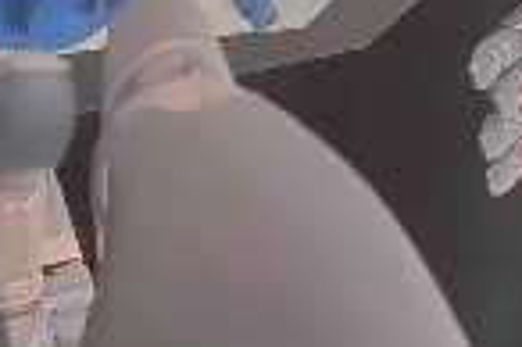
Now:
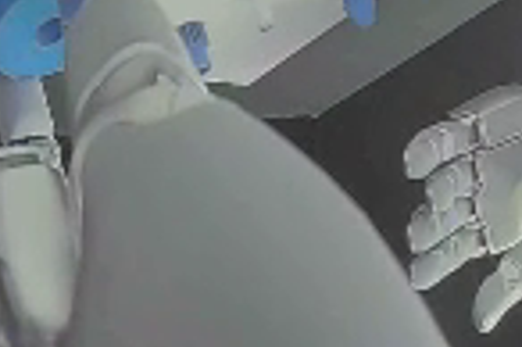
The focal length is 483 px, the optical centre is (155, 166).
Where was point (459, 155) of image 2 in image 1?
[518, 59]
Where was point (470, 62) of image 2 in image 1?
out of view
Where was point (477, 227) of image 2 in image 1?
out of view
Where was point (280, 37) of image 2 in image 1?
out of view
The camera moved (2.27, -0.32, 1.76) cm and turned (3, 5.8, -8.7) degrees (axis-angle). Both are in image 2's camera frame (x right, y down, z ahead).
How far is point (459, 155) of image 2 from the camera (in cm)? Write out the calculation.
Match in image 1: (518, 59)
Lens distortion: too large to triangulate
Depth ≈ 26.8 cm
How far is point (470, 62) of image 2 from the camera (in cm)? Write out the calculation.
Match in image 1: out of view, so can't triangulate
Depth ≈ 66.8 cm
